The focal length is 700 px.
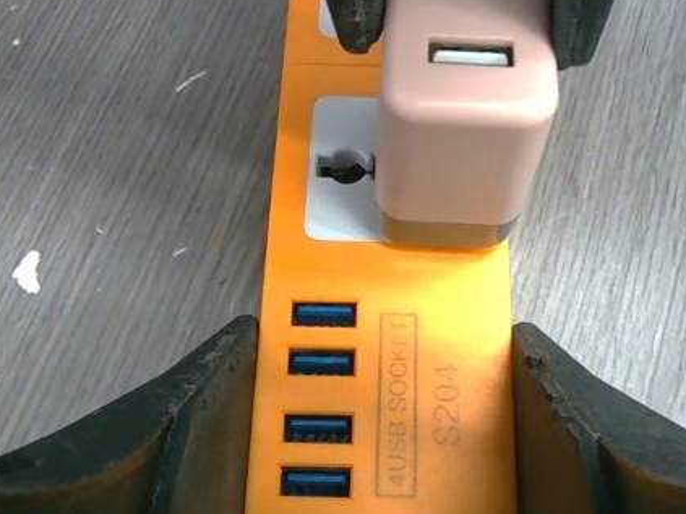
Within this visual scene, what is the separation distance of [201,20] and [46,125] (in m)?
0.051

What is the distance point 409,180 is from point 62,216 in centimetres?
10.8

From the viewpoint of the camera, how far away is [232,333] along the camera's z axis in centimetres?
13.6

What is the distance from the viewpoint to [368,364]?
0.131 metres

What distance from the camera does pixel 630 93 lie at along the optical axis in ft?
0.611

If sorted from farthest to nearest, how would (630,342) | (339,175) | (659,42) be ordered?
(659,42) > (630,342) > (339,175)

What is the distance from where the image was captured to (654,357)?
0.538 feet

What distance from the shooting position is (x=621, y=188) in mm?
178

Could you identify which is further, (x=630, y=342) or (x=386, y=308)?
(x=630, y=342)

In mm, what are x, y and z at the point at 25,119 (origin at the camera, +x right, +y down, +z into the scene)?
(-84, -37, 191)

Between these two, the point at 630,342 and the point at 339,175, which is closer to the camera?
the point at 339,175

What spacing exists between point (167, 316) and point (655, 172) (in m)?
0.130

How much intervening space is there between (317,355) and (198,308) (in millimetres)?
51

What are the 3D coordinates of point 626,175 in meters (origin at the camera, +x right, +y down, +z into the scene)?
(0.075, -0.021, 0.179)

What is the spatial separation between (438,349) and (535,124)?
0.166 feet

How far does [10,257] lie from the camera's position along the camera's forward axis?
179mm

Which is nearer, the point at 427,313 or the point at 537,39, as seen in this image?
the point at 537,39

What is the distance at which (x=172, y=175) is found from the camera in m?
0.184

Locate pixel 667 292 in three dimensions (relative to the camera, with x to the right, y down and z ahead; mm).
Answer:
(81, 9, 169)

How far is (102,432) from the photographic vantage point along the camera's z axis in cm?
8.9

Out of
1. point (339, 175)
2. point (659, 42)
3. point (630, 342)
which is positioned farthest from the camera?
point (659, 42)

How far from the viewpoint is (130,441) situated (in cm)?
8.5
